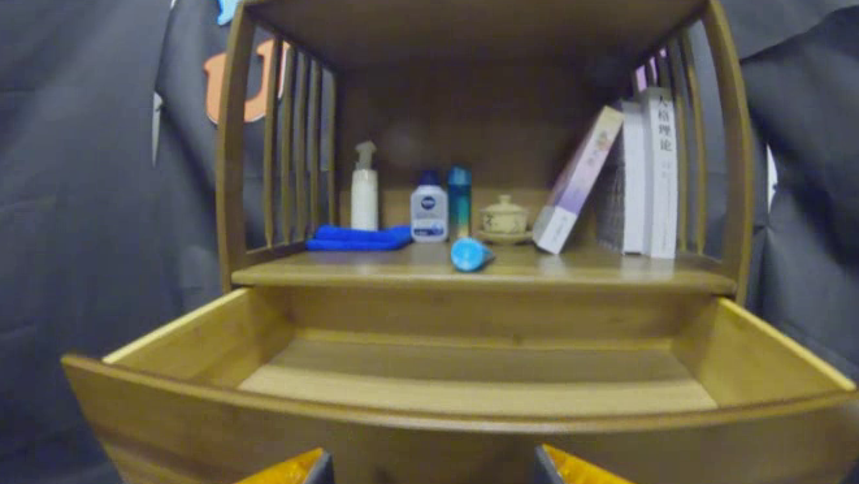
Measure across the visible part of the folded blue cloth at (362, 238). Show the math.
Physical size ≈ 14.9 cm
Opposite edges: (311, 238), (411, 238)
Size in pixels = 411 − 311 = 100 px
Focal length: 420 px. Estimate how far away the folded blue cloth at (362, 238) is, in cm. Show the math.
Depth = focal length × physical size / size in pixels = 420 × 14.9 / 100 = 62.6 cm
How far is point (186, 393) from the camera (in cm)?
17.0
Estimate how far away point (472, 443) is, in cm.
15.2
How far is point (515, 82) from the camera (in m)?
0.640
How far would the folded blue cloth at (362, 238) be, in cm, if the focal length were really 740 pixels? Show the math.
Depth = focal length × physical size / size in pixels = 740 × 14.9 / 100 = 110.3 cm
